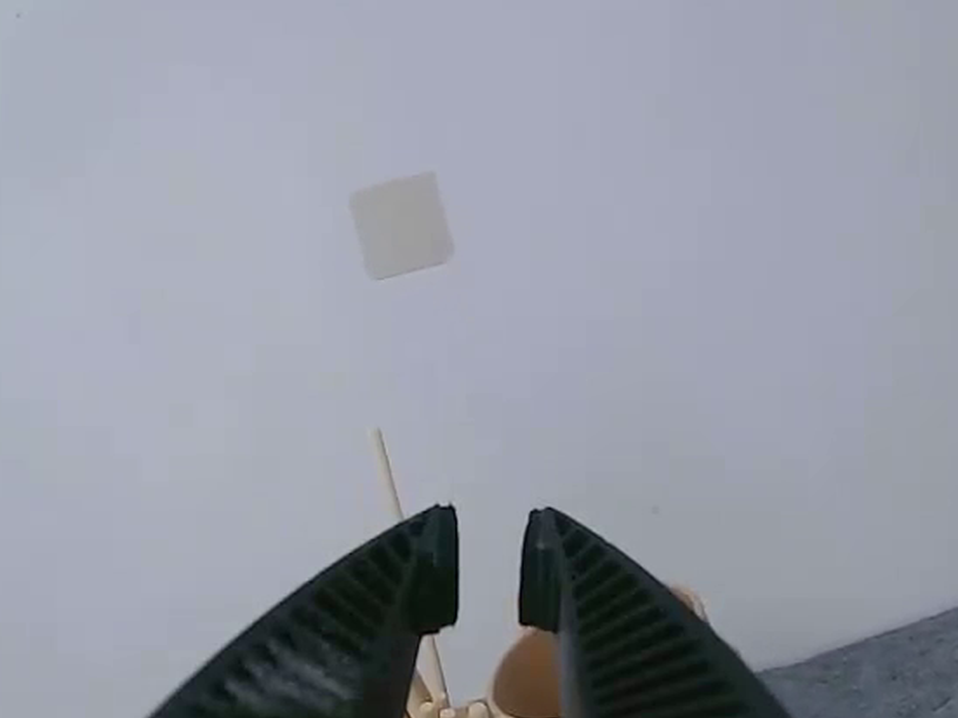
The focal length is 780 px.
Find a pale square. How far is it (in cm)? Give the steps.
Position in the image: (402, 225)
Edge pixels: (390, 182), (412, 271)
Span in pixels = √((412 − 390)² + (271 − 182)²) = 92 px
Actual span ≈ 5.7 cm
Depth = focal length × actual span / span in pixels = 780 × 5.7 / 92 = 48.3 cm
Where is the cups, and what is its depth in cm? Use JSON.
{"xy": [527, 677], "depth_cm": 27.3}
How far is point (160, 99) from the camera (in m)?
0.48
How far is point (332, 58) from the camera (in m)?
0.48
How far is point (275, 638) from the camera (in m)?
0.09
